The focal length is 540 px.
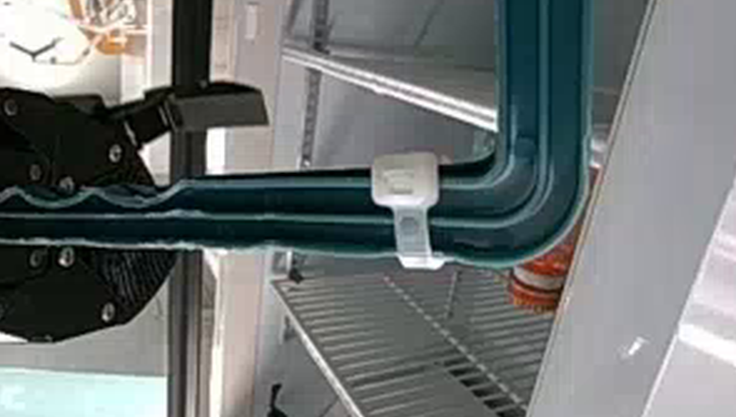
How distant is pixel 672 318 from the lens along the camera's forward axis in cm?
15.7

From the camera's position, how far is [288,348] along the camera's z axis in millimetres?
693

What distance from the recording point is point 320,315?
0.62 m

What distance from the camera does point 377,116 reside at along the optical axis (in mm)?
675

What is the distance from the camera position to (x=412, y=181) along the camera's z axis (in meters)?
0.09

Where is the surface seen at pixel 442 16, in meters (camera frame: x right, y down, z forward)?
(0.085, -0.222, 0.633)

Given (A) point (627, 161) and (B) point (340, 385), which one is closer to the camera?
(A) point (627, 161)

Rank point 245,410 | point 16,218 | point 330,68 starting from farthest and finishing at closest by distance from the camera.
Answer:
point 245,410 > point 330,68 > point 16,218

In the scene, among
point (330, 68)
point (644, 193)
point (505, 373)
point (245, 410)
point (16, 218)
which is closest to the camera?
point (16, 218)

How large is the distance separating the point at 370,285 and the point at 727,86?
0.59m

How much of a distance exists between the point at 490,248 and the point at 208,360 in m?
0.65

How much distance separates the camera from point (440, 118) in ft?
2.38

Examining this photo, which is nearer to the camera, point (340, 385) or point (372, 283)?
point (340, 385)

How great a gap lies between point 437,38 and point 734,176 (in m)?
0.53

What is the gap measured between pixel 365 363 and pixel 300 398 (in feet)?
0.71

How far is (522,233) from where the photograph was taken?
8.6 cm

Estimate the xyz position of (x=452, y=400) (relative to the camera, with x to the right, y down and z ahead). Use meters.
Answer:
(0.079, 0.181, 0.504)

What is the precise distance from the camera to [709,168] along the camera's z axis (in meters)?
0.15

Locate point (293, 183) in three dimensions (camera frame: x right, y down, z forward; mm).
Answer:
(-14, -4, 97)

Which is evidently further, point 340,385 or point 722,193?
point 340,385

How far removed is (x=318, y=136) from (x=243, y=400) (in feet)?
1.16

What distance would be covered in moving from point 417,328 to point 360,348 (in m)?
0.09

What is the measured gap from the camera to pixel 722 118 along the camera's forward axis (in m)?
0.14
